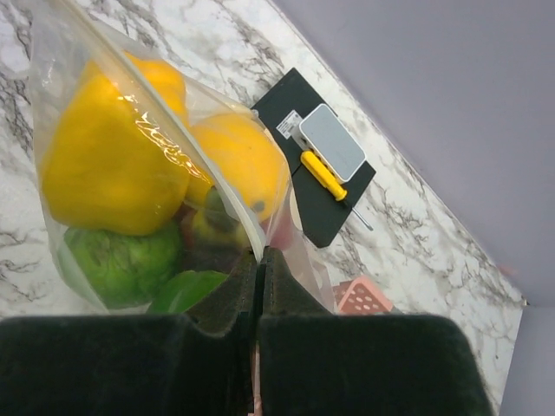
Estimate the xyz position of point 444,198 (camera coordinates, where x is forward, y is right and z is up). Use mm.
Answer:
(639, 310, 24)

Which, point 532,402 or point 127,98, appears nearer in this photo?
point 127,98

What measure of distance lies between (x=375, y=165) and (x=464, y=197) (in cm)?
18.4

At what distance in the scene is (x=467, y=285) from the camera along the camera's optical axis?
620mm

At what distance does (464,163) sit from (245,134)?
50.4cm

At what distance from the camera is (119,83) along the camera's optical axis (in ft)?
0.455

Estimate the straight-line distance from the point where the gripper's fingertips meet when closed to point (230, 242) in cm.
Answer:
1.8

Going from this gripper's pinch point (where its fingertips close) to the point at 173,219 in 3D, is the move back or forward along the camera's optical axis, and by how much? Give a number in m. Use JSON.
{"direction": "forward", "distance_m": 0.028}

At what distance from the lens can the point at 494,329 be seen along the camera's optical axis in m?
0.629

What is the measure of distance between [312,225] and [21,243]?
1.044 ft

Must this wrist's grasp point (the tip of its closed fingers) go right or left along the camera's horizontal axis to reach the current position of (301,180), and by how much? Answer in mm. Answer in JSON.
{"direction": "right", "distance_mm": 34}

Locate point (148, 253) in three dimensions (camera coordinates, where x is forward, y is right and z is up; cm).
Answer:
(18.8, -7.3, -2.4)

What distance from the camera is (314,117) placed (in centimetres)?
46.7

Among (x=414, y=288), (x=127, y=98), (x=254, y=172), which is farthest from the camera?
(x=414, y=288)

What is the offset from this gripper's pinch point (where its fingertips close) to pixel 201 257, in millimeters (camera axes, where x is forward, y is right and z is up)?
(27, -35, -5)

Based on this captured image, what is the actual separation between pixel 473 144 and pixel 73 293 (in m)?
0.579

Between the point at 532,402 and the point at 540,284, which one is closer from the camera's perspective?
the point at 532,402

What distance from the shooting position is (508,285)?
683mm

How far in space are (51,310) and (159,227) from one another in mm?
221

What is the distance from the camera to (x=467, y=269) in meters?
0.630

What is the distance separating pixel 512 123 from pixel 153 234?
51.3 cm

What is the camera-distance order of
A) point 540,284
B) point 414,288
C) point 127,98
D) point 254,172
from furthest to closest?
1. point 540,284
2. point 414,288
3. point 254,172
4. point 127,98

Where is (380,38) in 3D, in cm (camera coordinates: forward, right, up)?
(49.8, 14.8, 25.4)

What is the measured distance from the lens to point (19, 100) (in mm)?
344

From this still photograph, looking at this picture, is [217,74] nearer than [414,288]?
Yes

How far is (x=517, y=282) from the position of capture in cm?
68.9

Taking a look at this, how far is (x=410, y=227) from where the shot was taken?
0.581 m
